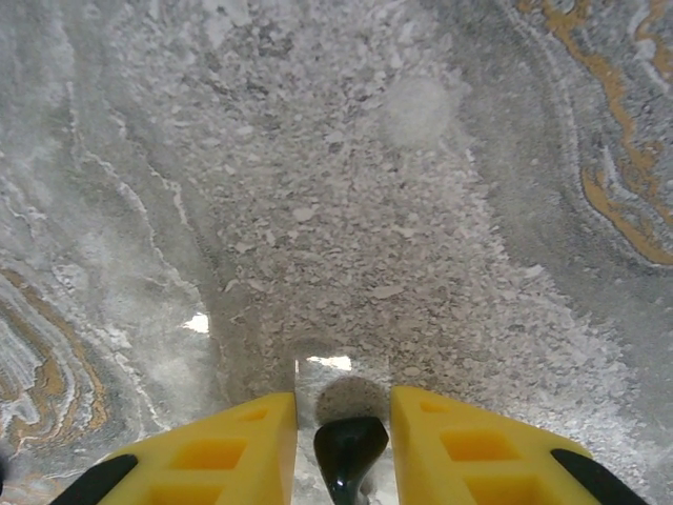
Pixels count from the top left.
> What distance separates the spot at pixel (422, 63) from the camera?
A: 7 cm
B: 1 cm
C: 3 cm
A
> What distance separates the spot at pixel (348, 477) from the camera?
A: 5 cm
B: 8 cm
C: 3 cm
B
> What distance separates the spot at pixel (359, 37) from the camera?
A: 13 cm
B: 25 cm
C: 3 cm
D: 7 cm
D
> What distance separates the spot at pixel (232, 219) from the camera?
A: 4 cm
B: 2 cm
C: 8 cm
C
> What distance separates the spot at pixel (160, 439) from the camera?
A: 4 cm
B: 7 cm
B
> What distance separates the spot at pixel (649, 185) from the camera?
A: 8 cm
B: 16 cm
A
> What depth would a depth sensor at the camera report for the spot at pixel (67, 112)?
A: 2 cm
B: 1 cm
C: 7 cm
D: 3 cm
C
> Please estimate how far the spot at pixel (422, 63) lies from the spot at pixel (359, 37). Use centimeters. A rough figure will do.
1 cm
